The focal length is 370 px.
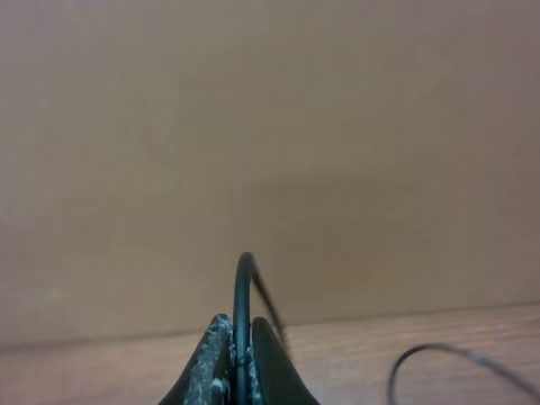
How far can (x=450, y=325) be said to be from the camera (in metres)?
0.513

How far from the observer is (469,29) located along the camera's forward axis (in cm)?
27.6

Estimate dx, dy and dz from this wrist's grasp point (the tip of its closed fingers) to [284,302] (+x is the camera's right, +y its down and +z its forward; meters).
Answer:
(0.024, 0.098, 0.392)

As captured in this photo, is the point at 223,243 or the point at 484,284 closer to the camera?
the point at 223,243

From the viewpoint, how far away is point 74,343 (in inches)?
20.40

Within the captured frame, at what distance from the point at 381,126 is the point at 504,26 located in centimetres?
10.9

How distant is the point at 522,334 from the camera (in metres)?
0.499

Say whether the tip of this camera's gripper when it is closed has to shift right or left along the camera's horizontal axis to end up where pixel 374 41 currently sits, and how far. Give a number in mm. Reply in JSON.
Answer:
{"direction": "right", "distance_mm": 83}

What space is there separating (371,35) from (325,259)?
0.251 meters

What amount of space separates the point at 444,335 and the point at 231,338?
0.509 metres

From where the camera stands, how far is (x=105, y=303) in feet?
1.520

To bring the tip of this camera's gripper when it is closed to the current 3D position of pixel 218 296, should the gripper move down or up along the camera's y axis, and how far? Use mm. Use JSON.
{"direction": "down", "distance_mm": 88}

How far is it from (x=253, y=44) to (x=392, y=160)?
0.551ft

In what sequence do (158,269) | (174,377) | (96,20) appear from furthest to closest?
(174,377) > (158,269) > (96,20)

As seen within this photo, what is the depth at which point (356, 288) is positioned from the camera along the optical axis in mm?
478

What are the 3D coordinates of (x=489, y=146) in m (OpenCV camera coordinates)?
(0.202, -0.051, 0.347)

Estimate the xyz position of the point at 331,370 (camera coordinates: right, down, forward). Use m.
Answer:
(0.078, 0.217, 0.475)

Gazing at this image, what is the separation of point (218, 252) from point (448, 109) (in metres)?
0.269

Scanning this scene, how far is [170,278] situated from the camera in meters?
0.441

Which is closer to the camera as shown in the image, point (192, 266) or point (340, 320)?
point (192, 266)

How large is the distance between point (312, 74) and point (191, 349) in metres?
0.402

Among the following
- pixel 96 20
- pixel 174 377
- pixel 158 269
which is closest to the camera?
pixel 96 20

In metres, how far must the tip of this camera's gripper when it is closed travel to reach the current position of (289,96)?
0.239

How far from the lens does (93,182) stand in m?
0.340

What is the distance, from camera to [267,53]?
27.5cm

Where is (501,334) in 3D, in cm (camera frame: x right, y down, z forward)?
(30.5, 17.5, 50.0)

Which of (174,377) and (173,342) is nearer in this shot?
(174,377)
